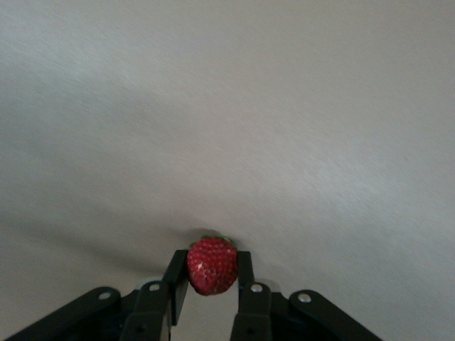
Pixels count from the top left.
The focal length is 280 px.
**Question:** width of the strawberry at pixel (211, 265) in millimetres?
**Answer:** 27 mm

**Question:** Camera distance of the strawberry at pixel (211, 265) in millimetres?
**Answer:** 140 mm

